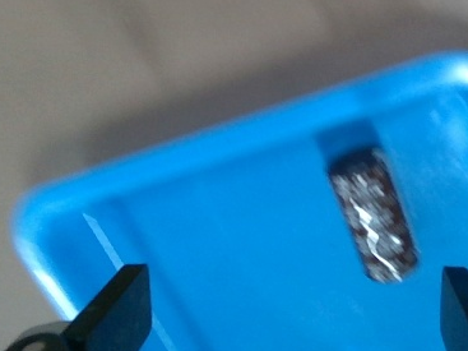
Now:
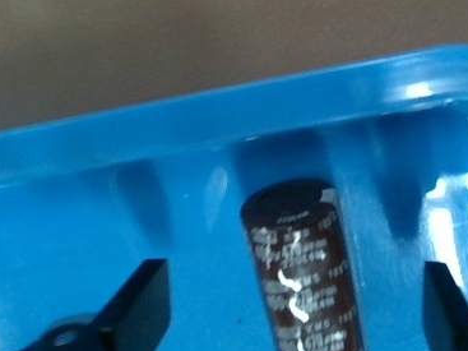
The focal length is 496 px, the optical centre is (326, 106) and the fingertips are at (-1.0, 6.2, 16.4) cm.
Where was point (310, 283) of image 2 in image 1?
[374, 208]
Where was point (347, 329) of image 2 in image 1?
[402, 238]
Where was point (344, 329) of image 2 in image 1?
[401, 238]
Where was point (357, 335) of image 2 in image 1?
[409, 240]
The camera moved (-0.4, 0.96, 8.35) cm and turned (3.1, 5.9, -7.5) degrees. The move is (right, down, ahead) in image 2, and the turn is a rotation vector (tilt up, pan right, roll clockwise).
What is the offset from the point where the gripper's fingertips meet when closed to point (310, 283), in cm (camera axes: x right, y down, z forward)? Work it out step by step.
In image 1: (374, 208)
Lens distortion: small
Corrected for the turn = (374, 208) rotated by (-3.1, -5.9, 7.5) degrees = (308, 238)
Parallax in y = 238 − 283 = -45 px
Pixels from centre = 238 − 106 = 132 px
Depth = (focal length × move down − pixels from centre × move ahead) ÷ parallax = (496 × 0.96 − 132 × 8.35) ÷ (-45) = (476.16 − 1102.2) ÷ (-45) = -626.04 ÷ (-45) = 13.9 cm
Right of the camera = (x − centre x) × depth ÷ focal length = (310 − 326) × 13.9 ÷ 496 = -0.4 cm
Down from the camera = (y − centre y) × depth ÷ focal length = (283 − 106) × 13.9 ÷ 496 = 5.0 cm
Offset = (right, down, depth) − fingertips = (-0.4, 5.0, 13.9) − (-1.0, 6.2, 16.4) = (0.6, -1.2, -2.5) cm
Would the fingertips close on that exact spot? maybe
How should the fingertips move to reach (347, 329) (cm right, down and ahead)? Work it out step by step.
In image 1: (402, 238)
Lens distortion: small
Corrected for the turn = (402, 238) rotated by (-3.1, -5.9, 7.5) degrees = (332, 271)
Parallax in y = 271 − 329 = -58 px
Pixels from centre = 271 − 106 = 165 px
Depth = (focal length × move down − pixels from centre × move ahead) ÷ parallax = (496 × 0.96 − 165 × 8.35) ÷ (-58) = (476.16 − 1377.75) ÷ (-58) = -901.59 ÷ (-58) = 15.5 cm
Right of the camera = (x − centre x) × depth ÷ focal length = (347 − 326) × 15.5 ÷ 496 = 0.7 cm
Down from the camera = (y − centre y) × depth ÷ focal length = (329 − 106) × 15.5 ÷ 496 = 7.0 cm
Offset = (right, down, depth) − fingertips = (0.7, 7.0, 15.5) − (-1.0, 6.2, 16.4) = (1.7, 0.8, -0.9) cm
Would the fingertips close on that exact spot? yes
